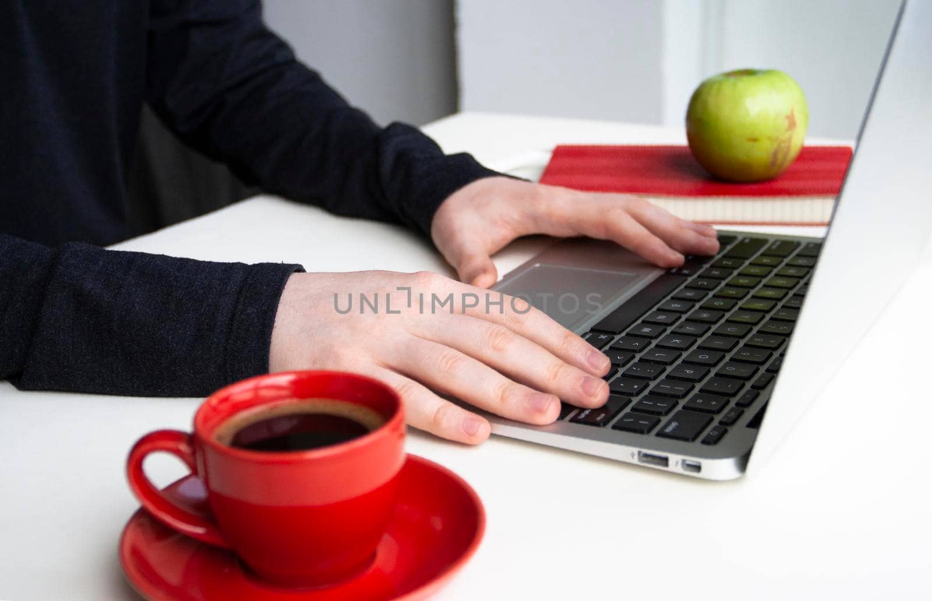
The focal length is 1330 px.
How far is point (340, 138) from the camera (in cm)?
107.4
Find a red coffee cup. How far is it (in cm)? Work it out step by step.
Location: (285, 485)
Endpoints: (130, 482), (395, 480)
Apparent size = √((395 - 130)² + (482 - 480)²) = 265 px
Real size ≈ 10.7 cm
Depth = focal length × real size / apparent size = 1330 × 10.7 / 265 = 53.7 cm
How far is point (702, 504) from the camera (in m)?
0.612
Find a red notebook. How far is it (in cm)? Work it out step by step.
Location: (706, 190)
Endpoints: (546, 168), (837, 193)
Apparent size = √((837 - 546)² + (193 - 168)²) = 292 px
Real size ≈ 21.9 cm
Depth = focal length × real size / apparent size = 1330 × 21.9 / 292 = 99.7 cm
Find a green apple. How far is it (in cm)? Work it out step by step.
Location: (747, 124)
Endpoints: (689, 142), (805, 105)
Apparent size = √((805 - 689)² + (142 - 105)²) = 122 px
Real size ≈ 9.0 cm
Depth = focal length × real size / apparent size = 1330 × 9.0 / 122 = 98.1 cm
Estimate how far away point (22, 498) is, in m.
0.634
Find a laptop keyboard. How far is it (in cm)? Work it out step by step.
Location: (701, 341)
Endpoints: (595, 427), (818, 242)
Apparent size = √((818 - 595)² + (427 - 242)²) = 290 px
Real size ≈ 16.1 cm
Depth = focal length × real size / apparent size = 1330 × 16.1 / 290 = 73.8 cm
